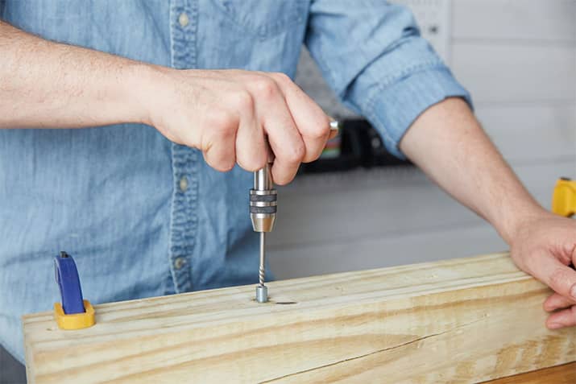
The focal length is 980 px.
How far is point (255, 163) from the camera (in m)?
0.67
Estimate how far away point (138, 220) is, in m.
0.84
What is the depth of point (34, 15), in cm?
79.0
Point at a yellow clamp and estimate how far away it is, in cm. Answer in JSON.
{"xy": [74, 317], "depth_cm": 64.4}
